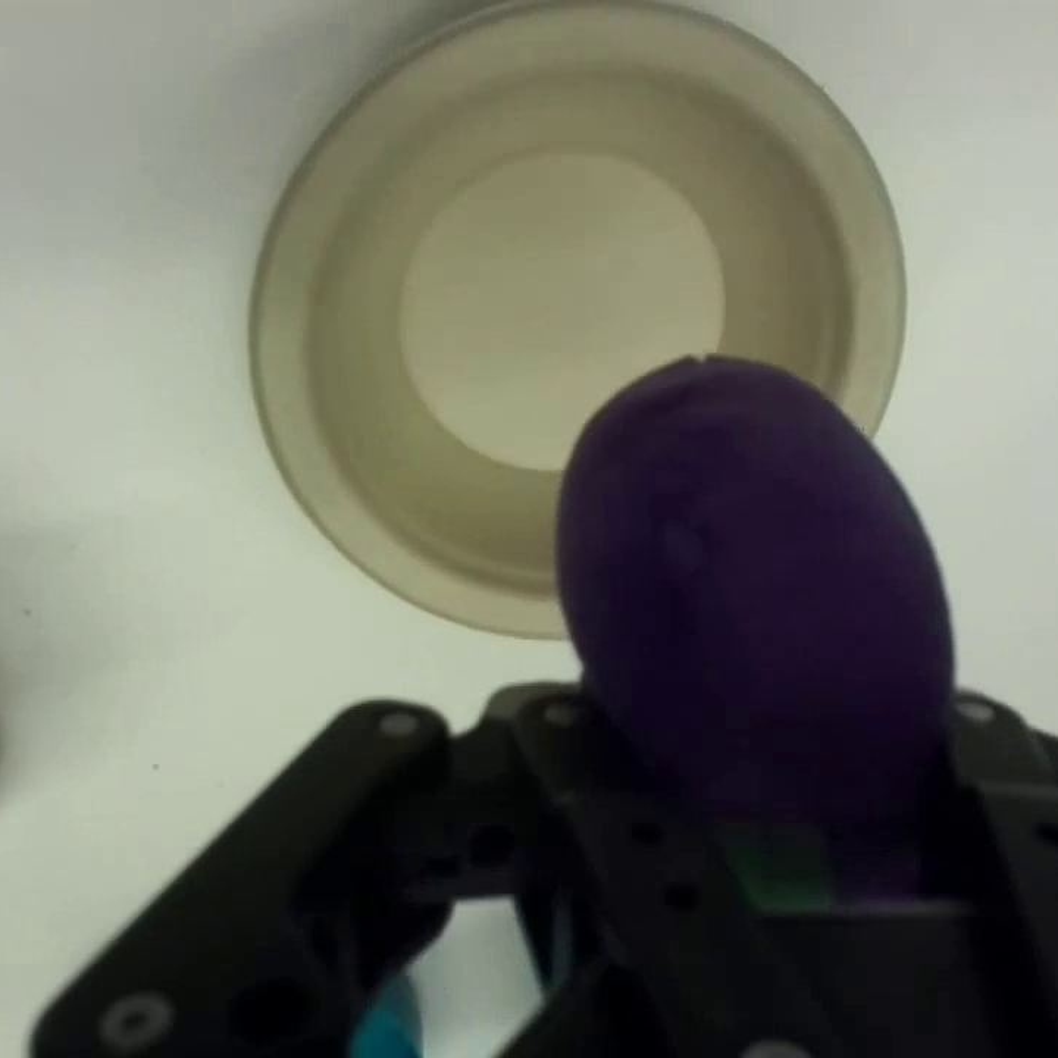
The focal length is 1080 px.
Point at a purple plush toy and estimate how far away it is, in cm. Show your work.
Location: (748, 578)
Opposite edges: (560, 592), (942, 592)
Size in the image = 942 − 560 = 382 px
Real size ≈ 4.8 cm
Depth = focal length × real size / size in the image = 1080 × 4.8 / 382 = 13.6 cm
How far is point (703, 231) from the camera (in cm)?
28.1
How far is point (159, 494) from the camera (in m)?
0.31
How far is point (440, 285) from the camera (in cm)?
28.3
